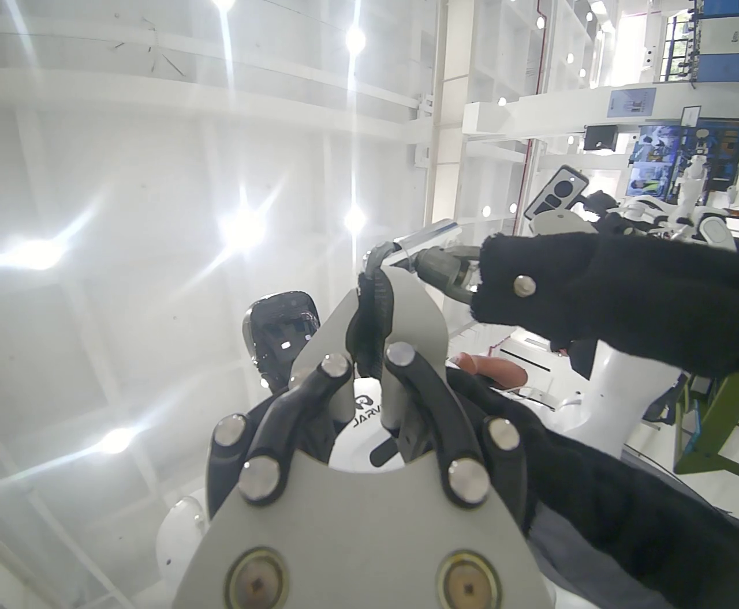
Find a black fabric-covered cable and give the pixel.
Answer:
[606,293]

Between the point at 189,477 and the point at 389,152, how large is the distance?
19.188 ft

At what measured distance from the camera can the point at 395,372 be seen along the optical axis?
0.08 metres

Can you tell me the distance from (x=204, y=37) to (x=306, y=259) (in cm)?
296.5

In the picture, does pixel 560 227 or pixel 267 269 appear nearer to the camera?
pixel 560 227

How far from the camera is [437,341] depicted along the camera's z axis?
0.10 metres

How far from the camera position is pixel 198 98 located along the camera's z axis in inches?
127.45

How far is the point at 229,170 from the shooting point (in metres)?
3.60

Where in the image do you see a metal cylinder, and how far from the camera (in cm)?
[430, 233], 13.8 cm

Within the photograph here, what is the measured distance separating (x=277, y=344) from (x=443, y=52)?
20.655ft

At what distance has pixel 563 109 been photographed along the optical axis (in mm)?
4352

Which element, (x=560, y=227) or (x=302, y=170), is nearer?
(x=560, y=227)

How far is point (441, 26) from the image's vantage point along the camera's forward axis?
4545 mm

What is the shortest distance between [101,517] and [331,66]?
22.177 feet

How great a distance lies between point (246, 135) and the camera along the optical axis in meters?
3.62

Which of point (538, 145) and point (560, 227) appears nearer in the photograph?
point (560, 227)

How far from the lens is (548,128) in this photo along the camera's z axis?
4.51m

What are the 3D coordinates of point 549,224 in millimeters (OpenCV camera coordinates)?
(159, -61, 239)

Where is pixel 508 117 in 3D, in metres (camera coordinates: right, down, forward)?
(2.492, -3.149, 4.776)
